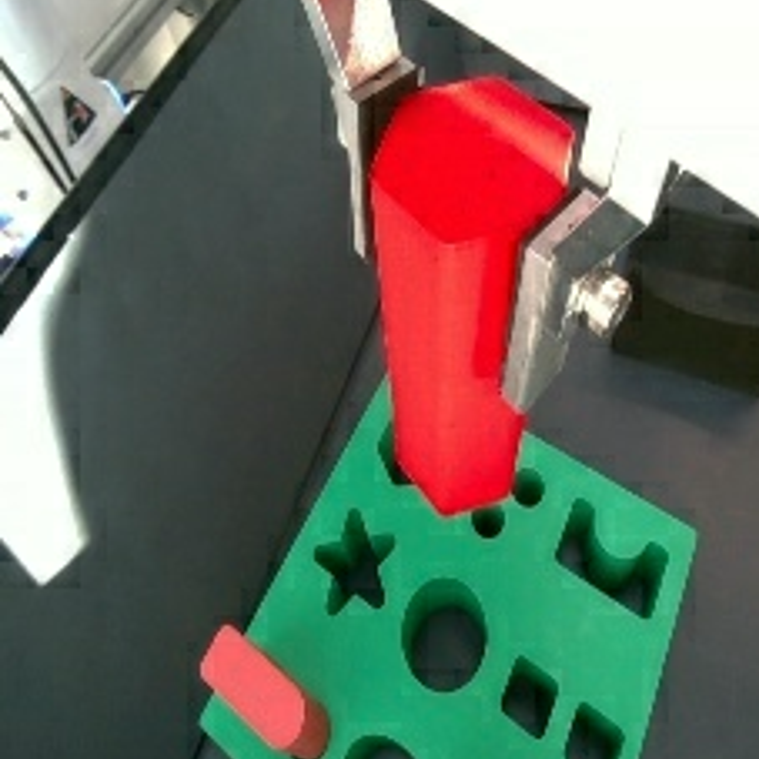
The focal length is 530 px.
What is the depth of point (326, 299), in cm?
45.4
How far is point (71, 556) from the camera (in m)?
0.321
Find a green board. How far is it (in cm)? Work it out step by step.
Location: (576, 583)
Edges: (284, 561), (641, 751)
Apparent size = √((641 − 284)² + (751 − 561)²) = 404 px
Actual size ≈ 23.3 cm
Depth = focal length × actual size / apparent size = 530 × 23.3 / 404 = 30.6 cm
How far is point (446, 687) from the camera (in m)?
0.355
